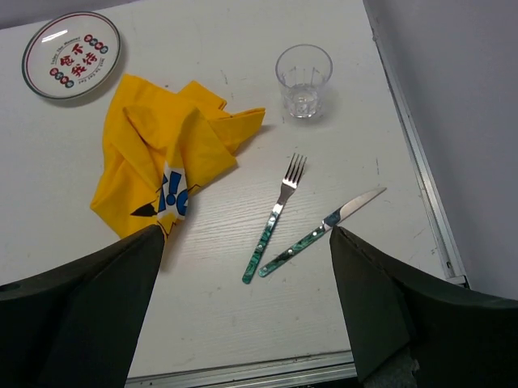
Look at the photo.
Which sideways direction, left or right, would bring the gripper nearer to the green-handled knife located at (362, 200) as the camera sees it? Right
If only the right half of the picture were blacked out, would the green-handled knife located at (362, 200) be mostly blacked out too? Yes
